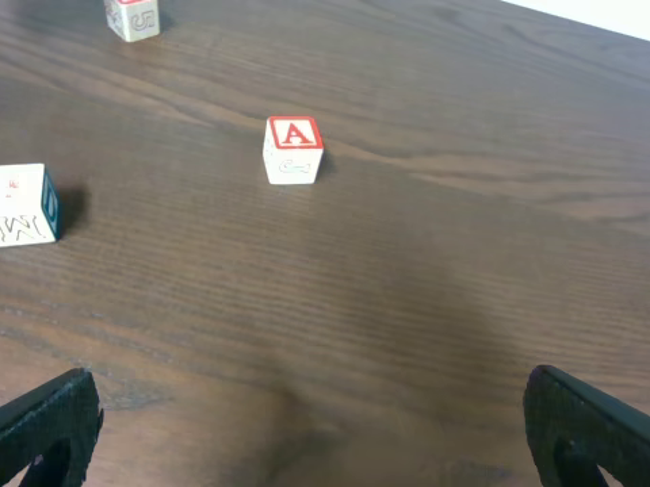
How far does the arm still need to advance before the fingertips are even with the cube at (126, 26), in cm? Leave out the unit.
29

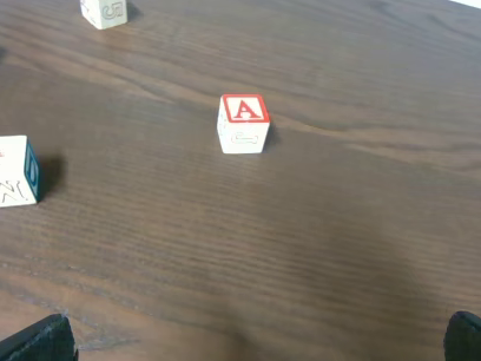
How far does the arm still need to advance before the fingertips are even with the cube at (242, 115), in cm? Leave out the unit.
19

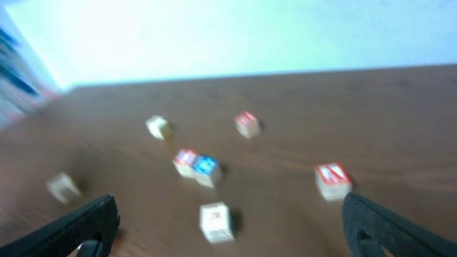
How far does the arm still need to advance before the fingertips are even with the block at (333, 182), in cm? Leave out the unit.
15

